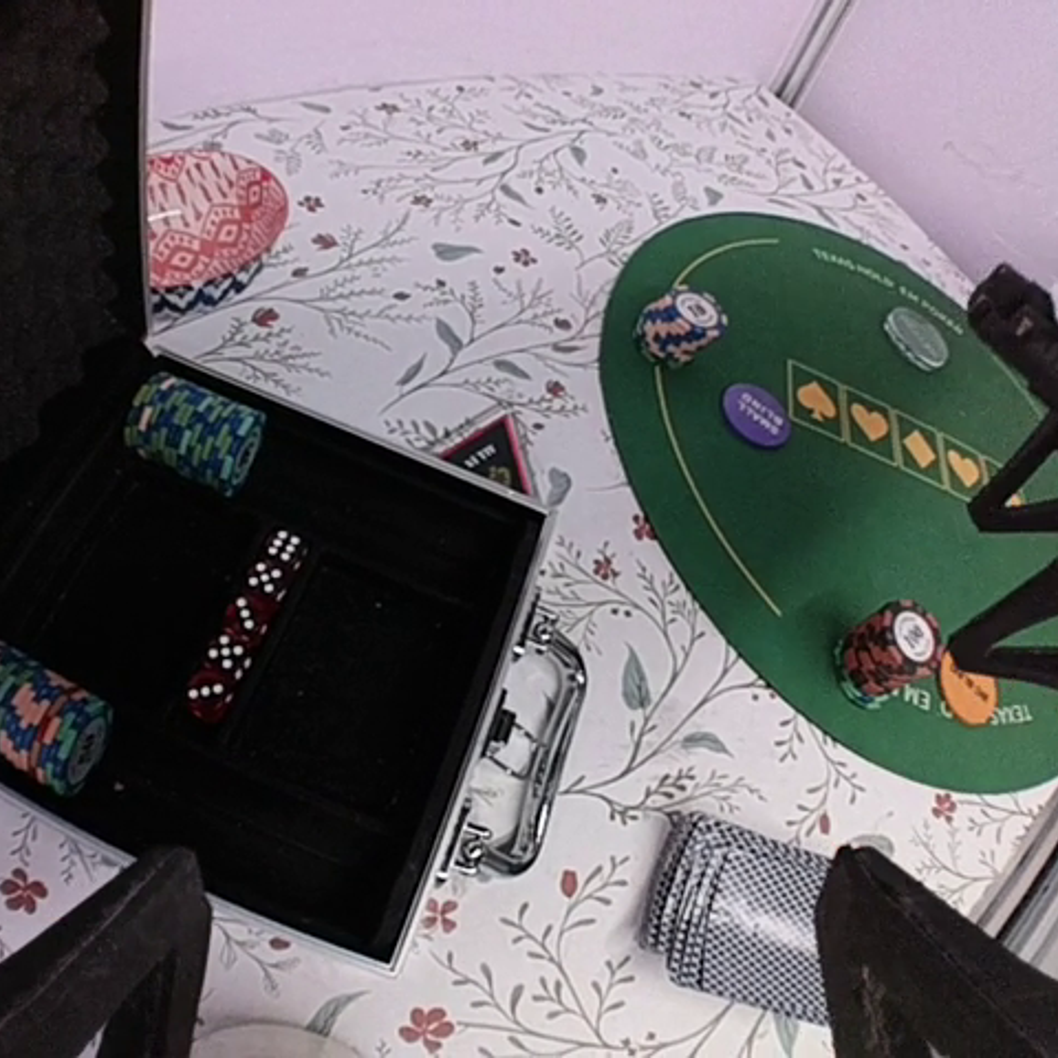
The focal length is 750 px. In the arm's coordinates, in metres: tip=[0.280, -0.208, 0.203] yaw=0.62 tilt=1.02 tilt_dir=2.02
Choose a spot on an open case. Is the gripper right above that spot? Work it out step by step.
Open case: at (364, 882)
Spot straight below the gripper: (385, 916)
Offset right in the image ≈ -0.007 m
Offset up in the image ≈ 0.012 m
Image right, in the arm's axes = (cos(yaw), sin(yaw)) = (cos(0.62), sin(0.62)) = (0.814, 0.581)
Image up, in the arm's axes = (-sin(yaw), cos(yaw)) = (-0.581, 0.814)
Move = offset right · image right + offset up · image up = -0.007 · (0.814, 0.581) + 0.012 · (-0.581, 0.814) = (-0.013, 0.006) m
Goal = tip + move = (0.280, -0.208) + (-0.013, 0.006) = (0.267, -0.202) m
Length of the move = √((-0.013)² + 0.006²) = 0.014 m
Lined up (within 0.02 m)? 0.014 < 0.02, so yes
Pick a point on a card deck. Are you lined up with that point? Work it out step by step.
Card deck: at (750, 915)
Spot straight below the gripper: (385, 916)
Offset right in the image ≈ 0.144 m
Offset up in the image ≈ -0.002 m
Image right, in the arm's axes = (cos(yaw), sin(yaw)) = (cos(0.62), sin(0.62)) = (0.814, 0.581)
Image up, in the arm's axes = (-sin(yaw), cos(yaw)) = (-0.581, 0.814)
Move = offset right · image right + offset up · image up = 0.144 · (0.814, 0.581) + (-0.002) · (-0.581, 0.814) = (0.118, 0.082) m
Goal = tip + move = (0.280, -0.208) + (0.118, 0.082) = (0.398, -0.126) m
Length of the move = √(0.118² + 0.082²) = 0.144 m
Lined up (within 0.02 m)? 0.144 ≥ 0.02, so no
